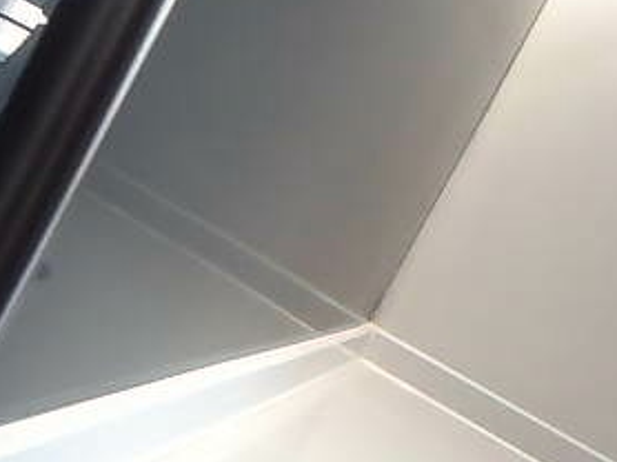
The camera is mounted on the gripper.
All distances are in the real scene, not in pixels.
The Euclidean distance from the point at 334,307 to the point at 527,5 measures 437 mm.
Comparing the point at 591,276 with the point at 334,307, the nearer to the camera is the point at 334,307.
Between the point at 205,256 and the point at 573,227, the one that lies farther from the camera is the point at 573,227.
